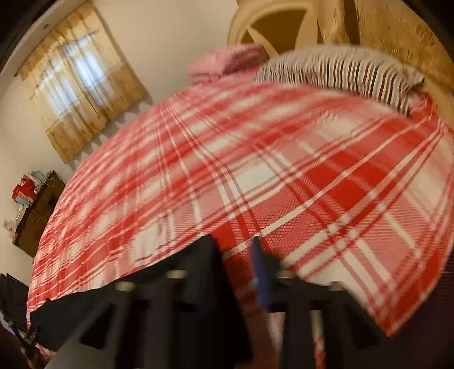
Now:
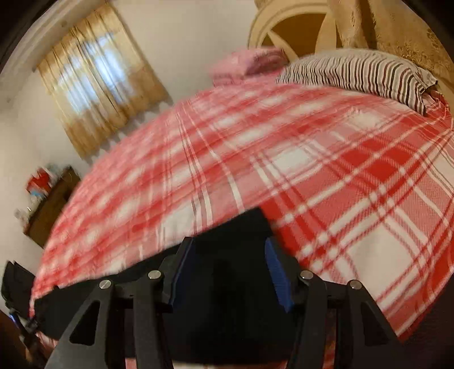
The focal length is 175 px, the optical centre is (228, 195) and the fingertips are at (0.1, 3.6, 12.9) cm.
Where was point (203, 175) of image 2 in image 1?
[171, 188]
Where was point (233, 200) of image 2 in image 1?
[194, 221]
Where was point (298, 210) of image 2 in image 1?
[252, 239]
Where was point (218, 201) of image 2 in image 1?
[180, 221]
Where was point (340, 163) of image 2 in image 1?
[303, 183]
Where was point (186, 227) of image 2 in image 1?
[153, 247]
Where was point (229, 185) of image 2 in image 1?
[192, 204]
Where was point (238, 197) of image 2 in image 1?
[198, 218]
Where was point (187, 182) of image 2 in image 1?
[156, 195]
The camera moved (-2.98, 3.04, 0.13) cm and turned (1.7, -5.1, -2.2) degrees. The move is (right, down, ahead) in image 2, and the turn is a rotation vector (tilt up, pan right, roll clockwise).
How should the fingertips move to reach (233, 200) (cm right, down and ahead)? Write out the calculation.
Same point in image 1: (194, 221)
Lens distortion: small
Corrected for the turn = (194, 221) rotated by (-1.7, 5.1, 2.2) degrees = (209, 225)
Shift in y = 225 − 200 = 25 px
Pixels from centre = 225 − 195 = 30 px
Depth = (focal length × move down − pixels from centre × move ahead) ÷ shift = (175 × 3.04 − 30 × 0.13) ÷ 25 = (532 − 3.9) ÷ 25 = 528.1 ÷ 25 = 21.1 cm
Right of the camera = (x − centre x) × depth ÷ focal length = (233 − 228) × 21.1 ÷ 175 = 0.6 cm
Down from the camera = (y − centre y) × depth ÷ focal length = (200 − 195) × 21.1 ÷ 175 = 0.6 cm
Offset = (right, down, depth) − fingertips = (0.6, 0.6, 21.1) − (0.1, 3.6, 12.9) = (0.5, -3.0, 8.2) cm
If I closed now, would that point be between the fingertips? no
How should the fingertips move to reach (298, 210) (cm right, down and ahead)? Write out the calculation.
Same point in image 1: (252, 239)
Lens distortion: small
Corrected for the turn = (252, 239) rotated by (-1.7, 5.1, 2.2) degrees = (267, 247)
Shift in y = 247 − 210 = 37 px
Pixels from centre = 247 − 195 = 52 px
Depth = (focal length × move down − pixels from centre × move ahead) ÷ shift = (175 × 3.04 − 52 × 0.13) ÷ 37 = (532 − 6.76) ÷ 37 = 525.24 ÷ 37 = 14.2 cm
Right of the camera ≈ 6.0 cm
Down from the camera ≈ 1.3 cm
Offset = (right, down, depth) − fingertips = (6.0, 1.3, 14.2) − (0.1, 3.6, 12.9) = (5.9, -2.3, 1.3) cm
If I closed now, would that point be between the fingertips? no
